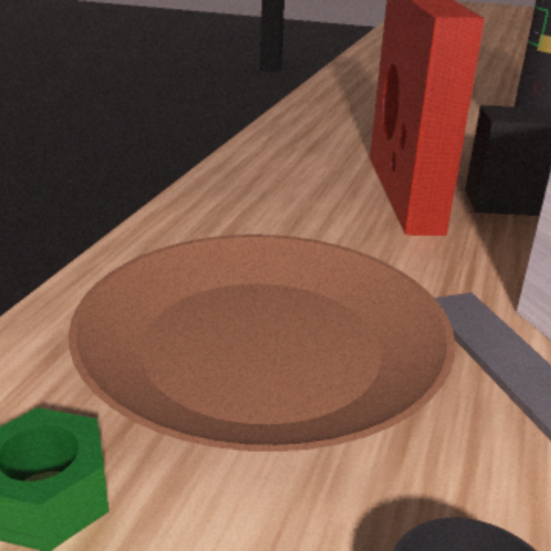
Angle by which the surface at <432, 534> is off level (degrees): 88
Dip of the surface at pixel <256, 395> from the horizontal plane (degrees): 0
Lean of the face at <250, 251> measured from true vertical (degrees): 61
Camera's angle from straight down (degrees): 60
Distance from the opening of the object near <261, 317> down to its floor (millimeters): 13
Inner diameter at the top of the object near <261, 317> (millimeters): 152
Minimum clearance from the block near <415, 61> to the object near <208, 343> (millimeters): 66
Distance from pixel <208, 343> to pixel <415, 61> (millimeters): 201
